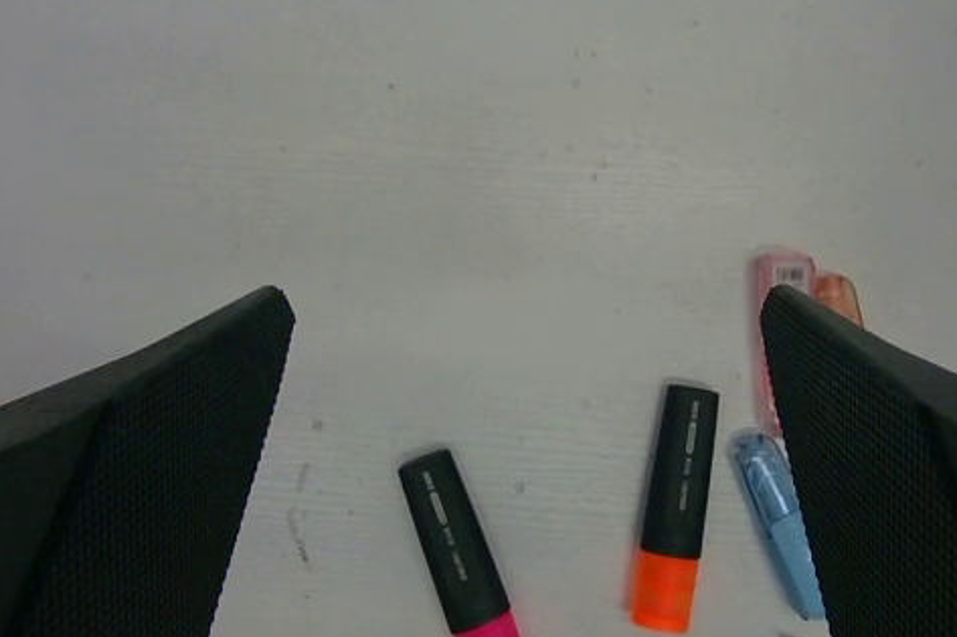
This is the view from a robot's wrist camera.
Work out how far the gripper fingertips are from the pink highlighter at 784,267. (in cm)
Answer:
approx. 24.0 cm
How far the fingers are from the blue pen at 761,464, in cm?
Answer:
approx. 24.6 cm
